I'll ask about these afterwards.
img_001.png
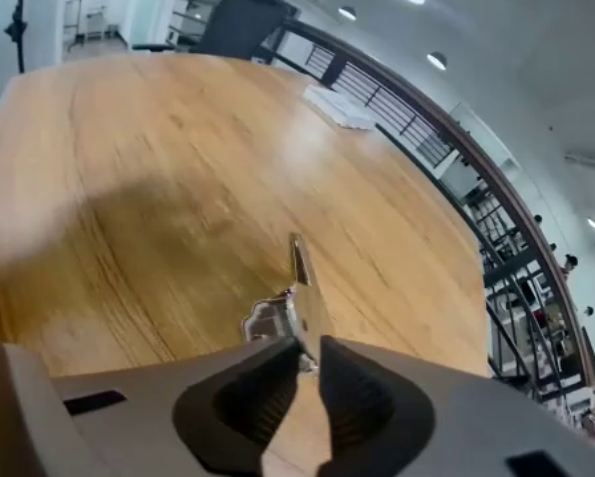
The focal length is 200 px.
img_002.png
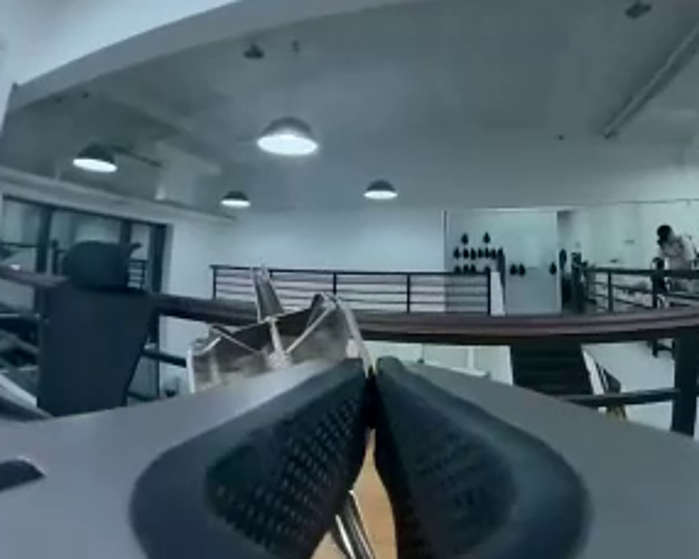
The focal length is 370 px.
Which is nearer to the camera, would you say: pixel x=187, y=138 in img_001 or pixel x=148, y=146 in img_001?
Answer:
Pixel x=148, y=146 in img_001
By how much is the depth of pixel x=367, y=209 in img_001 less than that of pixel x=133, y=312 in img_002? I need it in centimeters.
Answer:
88.9 cm
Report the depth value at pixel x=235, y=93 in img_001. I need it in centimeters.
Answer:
36.7 cm
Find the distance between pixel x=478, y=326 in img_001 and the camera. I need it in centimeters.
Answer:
31.3 cm
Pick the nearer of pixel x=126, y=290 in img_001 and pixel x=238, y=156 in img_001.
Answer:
Pixel x=126, y=290 in img_001
